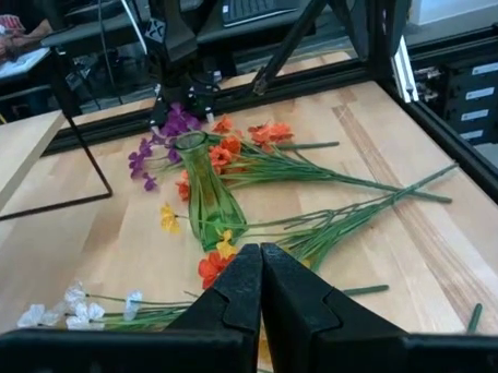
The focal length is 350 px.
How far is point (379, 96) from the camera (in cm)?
60.4
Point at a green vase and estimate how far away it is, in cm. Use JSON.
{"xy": [215, 208], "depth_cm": 38.9}
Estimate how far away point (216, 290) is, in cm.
7.4
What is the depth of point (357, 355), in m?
0.043
